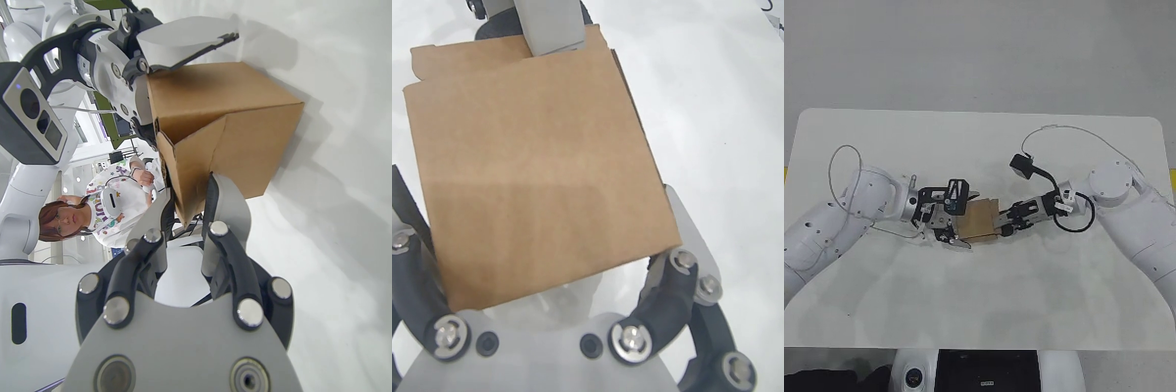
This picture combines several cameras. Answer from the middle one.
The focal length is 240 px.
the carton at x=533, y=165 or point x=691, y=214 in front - The carton at x=533, y=165.
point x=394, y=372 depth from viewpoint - 0.06 m.
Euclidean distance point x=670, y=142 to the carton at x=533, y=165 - 0.15 m.
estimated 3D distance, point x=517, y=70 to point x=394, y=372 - 0.11 m.
